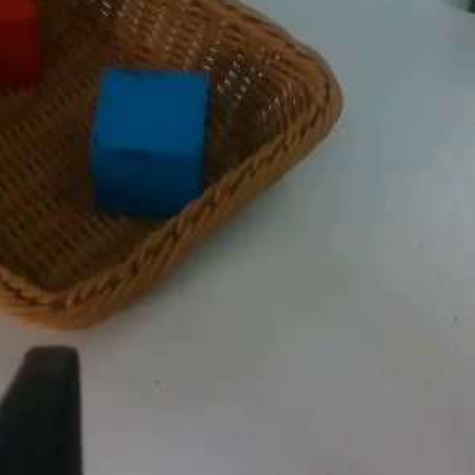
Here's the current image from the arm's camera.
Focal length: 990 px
[INFO] the blue cube aperture needed: 4.9 centimeters
